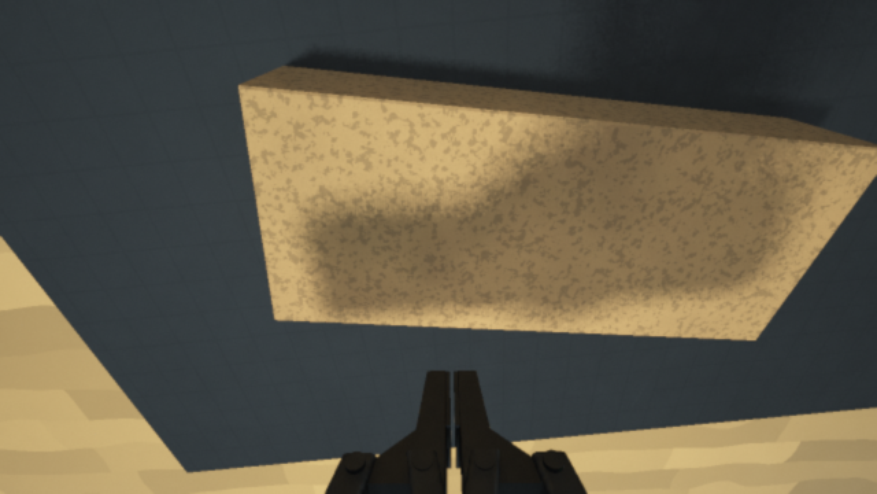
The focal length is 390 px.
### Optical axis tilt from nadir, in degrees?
32

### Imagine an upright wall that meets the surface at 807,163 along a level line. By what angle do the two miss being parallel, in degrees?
90

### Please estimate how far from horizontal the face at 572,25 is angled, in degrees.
0

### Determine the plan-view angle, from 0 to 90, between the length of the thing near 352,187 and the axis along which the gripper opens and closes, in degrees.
8

